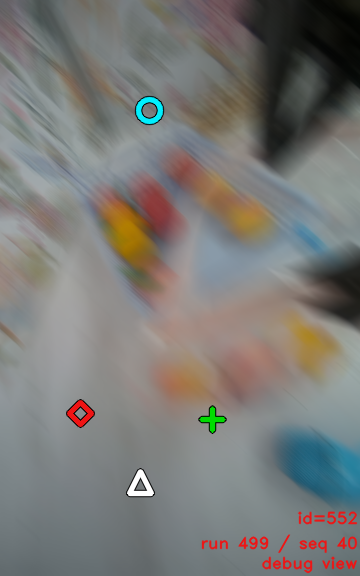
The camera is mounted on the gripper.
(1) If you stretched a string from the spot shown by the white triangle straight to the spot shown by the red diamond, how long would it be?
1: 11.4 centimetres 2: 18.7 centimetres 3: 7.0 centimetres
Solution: 1
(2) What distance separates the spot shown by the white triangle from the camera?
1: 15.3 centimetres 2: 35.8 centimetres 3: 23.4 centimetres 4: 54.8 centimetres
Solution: 3
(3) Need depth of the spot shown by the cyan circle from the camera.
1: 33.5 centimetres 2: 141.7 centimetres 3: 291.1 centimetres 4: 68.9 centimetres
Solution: 4
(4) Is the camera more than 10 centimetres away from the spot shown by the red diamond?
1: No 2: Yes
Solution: 2
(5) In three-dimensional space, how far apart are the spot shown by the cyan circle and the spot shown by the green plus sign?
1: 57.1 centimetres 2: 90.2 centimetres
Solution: 2
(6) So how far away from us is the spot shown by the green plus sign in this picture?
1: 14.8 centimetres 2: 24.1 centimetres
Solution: 2
